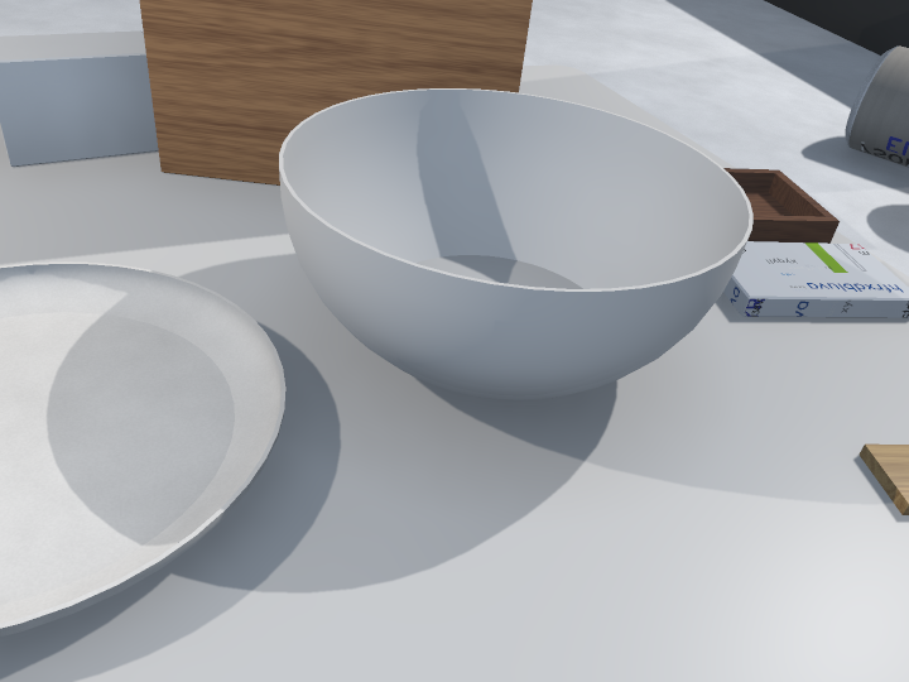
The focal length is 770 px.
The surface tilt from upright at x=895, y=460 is 90°.
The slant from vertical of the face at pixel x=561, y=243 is 43°.
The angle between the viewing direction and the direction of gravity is 54°.
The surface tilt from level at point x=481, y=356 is 73°.
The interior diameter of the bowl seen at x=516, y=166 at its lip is 6.0 inches.
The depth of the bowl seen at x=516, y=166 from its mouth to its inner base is 2.4 inches.
